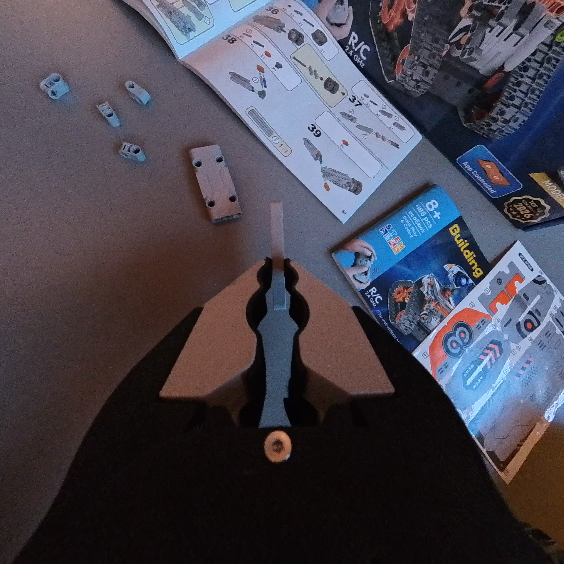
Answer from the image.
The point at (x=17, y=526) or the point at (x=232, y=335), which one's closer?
The point at (x=232, y=335).
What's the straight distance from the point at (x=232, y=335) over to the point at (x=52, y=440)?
Approximately 15.3 centimetres.
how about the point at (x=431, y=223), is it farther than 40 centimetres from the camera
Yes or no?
No.
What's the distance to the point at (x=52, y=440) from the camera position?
Approximately 14.1 centimetres.
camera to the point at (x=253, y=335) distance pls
Approximately 8.2 centimetres.
